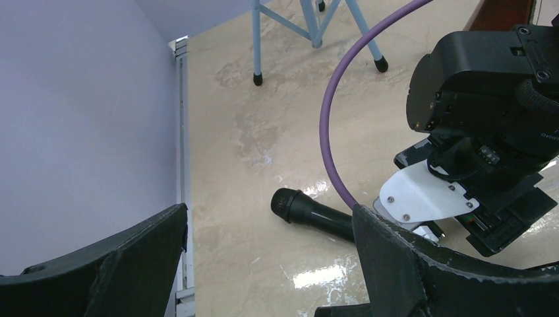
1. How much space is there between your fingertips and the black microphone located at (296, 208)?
247 mm
